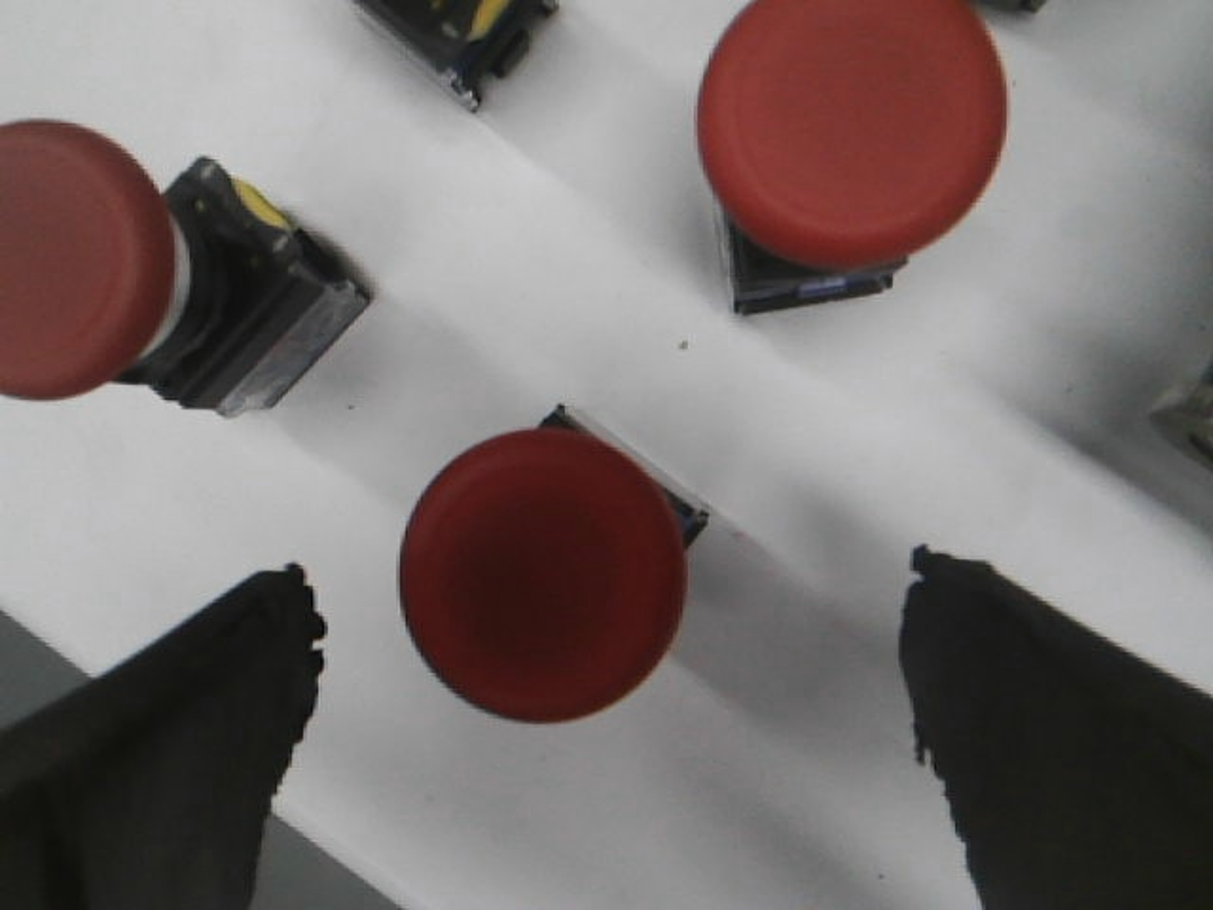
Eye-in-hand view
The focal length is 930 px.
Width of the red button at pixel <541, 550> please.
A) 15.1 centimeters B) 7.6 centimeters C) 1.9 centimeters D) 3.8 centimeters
D) 3.8 centimeters
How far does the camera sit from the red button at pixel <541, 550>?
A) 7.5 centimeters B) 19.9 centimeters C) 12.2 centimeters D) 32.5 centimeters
C) 12.2 centimeters
